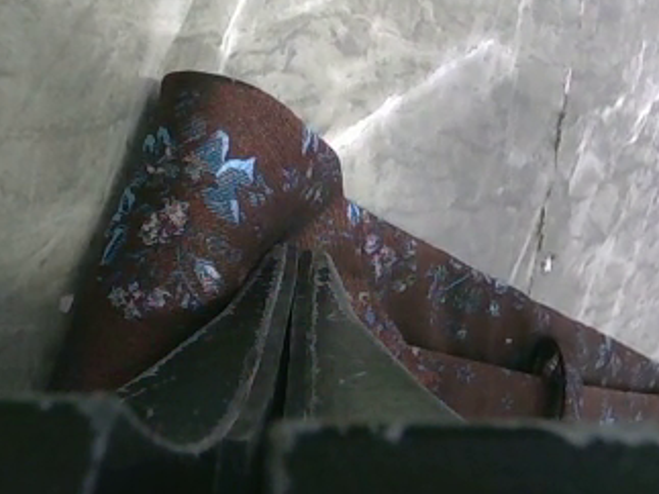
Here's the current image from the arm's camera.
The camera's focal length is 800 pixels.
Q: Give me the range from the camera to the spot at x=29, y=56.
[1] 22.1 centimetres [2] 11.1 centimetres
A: [2] 11.1 centimetres
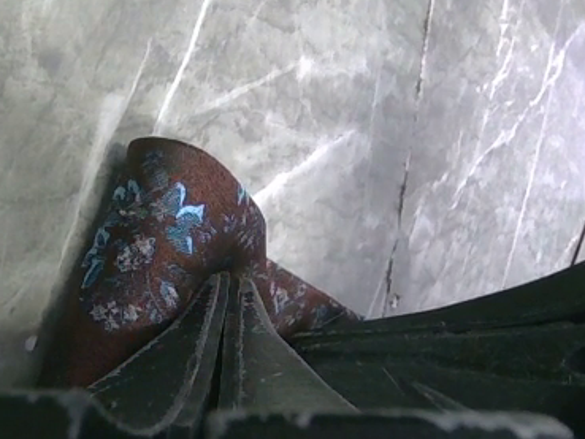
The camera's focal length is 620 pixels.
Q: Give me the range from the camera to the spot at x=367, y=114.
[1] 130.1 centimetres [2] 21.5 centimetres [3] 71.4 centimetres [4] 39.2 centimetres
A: [2] 21.5 centimetres
